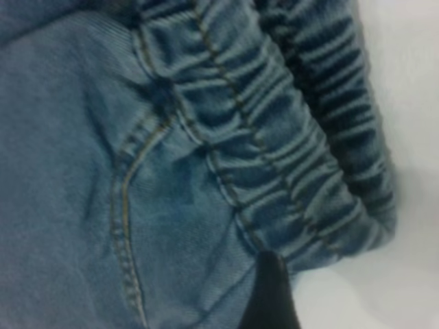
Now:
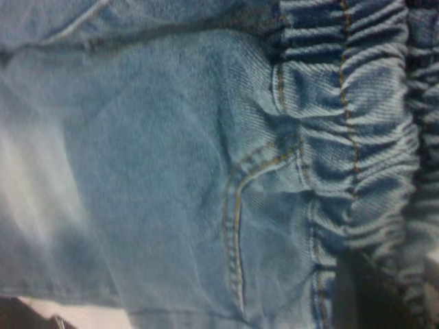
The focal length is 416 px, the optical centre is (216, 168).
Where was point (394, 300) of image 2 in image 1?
on the gripper
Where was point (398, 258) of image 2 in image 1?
moved
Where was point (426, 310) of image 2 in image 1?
on the gripper
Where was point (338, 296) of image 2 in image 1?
on the gripper
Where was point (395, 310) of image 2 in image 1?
on the gripper
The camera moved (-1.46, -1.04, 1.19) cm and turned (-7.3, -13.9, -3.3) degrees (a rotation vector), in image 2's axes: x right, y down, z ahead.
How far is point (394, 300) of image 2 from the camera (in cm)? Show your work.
Same point in image 1: it moves with the camera, so can't triangulate
Depth ≈ 9.7 cm
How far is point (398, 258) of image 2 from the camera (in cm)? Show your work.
Same point in image 1: it moved, so can't triangulate
Depth ≈ 12.7 cm
